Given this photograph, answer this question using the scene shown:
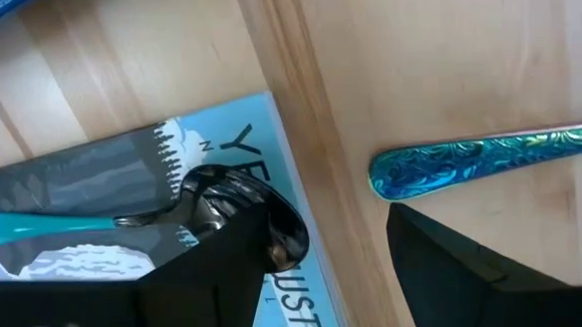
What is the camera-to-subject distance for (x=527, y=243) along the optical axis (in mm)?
112

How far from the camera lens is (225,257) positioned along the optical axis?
0.069m

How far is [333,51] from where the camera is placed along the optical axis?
0.335ft

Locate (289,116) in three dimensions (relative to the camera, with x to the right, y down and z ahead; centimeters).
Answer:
(0.0, -1.6, 11.2)

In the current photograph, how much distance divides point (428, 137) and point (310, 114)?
0.129ft

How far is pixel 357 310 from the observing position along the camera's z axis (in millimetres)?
140

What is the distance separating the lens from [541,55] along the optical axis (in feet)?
0.291

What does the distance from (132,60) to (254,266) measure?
84 mm

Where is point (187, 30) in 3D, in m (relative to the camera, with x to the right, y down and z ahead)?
(-0.034, -0.044, 0.108)

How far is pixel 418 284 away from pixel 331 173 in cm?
4.7

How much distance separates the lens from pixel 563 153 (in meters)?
0.092

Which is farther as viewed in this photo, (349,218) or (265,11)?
(349,218)

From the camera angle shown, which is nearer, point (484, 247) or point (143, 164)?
point (484, 247)

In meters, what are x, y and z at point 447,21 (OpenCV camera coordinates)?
(0.045, -0.041, 0.092)

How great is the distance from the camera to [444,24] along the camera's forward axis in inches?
3.63

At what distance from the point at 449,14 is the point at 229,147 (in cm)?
7.8

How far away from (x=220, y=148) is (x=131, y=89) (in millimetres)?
43

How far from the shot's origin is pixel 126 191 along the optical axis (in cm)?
12.8

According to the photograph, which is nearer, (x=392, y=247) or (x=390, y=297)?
(x=392, y=247)

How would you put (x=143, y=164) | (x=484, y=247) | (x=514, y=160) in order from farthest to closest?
1. (x=143, y=164)
2. (x=514, y=160)
3. (x=484, y=247)

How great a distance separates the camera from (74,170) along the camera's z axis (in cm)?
13.0

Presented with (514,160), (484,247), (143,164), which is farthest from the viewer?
(143,164)

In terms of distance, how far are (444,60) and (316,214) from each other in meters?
0.068
